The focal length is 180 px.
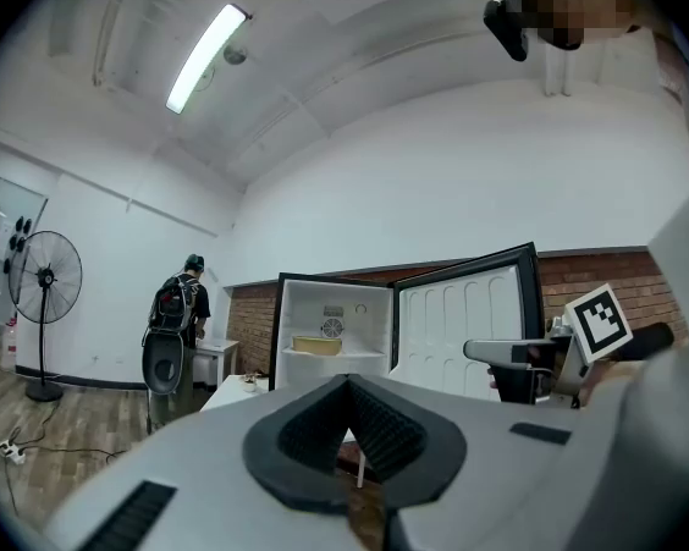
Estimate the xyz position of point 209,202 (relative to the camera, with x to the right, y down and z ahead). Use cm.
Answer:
(-195.3, -107.2, 222.1)

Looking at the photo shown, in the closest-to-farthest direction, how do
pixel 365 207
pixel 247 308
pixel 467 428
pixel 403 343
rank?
pixel 467 428
pixel 403 343
pixel 365 207
pixel 247 308

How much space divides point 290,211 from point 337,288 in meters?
1.371

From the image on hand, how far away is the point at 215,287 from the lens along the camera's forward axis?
2.228m

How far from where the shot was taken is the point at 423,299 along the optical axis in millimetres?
505

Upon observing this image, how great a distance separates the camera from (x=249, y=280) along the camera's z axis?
1845mm

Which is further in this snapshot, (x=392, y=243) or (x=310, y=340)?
(x=392, y=243)

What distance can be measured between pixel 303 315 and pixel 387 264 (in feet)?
1.859

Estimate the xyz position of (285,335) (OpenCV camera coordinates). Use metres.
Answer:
(-0.206, 0.209, 0.607)

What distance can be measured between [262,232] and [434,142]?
184.6cm

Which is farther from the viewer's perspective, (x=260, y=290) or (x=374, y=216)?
(x=260, y=290)

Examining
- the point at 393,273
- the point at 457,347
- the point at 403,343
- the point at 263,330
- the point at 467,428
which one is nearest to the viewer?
the point at 467,428

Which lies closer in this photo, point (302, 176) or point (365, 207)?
point (365, 207)

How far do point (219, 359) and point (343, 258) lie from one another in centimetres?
143.9

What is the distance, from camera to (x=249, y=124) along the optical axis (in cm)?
167.2

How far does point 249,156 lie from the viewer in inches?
83.94

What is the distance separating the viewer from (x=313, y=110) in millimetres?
1513

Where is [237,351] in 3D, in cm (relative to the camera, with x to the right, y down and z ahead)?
(-128.3, 91.1, 193.7)

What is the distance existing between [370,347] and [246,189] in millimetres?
3083

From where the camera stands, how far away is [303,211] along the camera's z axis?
63.58 inches

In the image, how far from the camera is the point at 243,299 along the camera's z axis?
2.112 metres

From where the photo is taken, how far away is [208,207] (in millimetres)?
2202

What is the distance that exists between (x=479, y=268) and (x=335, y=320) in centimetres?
59.1
